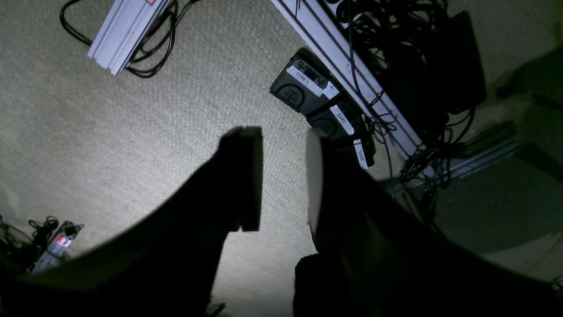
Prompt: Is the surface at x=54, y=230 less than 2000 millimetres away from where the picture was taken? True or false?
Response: true

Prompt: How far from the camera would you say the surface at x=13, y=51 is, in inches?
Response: roughly 22.2 inches

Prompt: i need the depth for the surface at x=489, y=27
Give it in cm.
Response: roughly 47.1 centimetres

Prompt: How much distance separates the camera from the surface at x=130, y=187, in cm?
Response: roughly 85.1 centimetres

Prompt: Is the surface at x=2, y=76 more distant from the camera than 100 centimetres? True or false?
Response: false

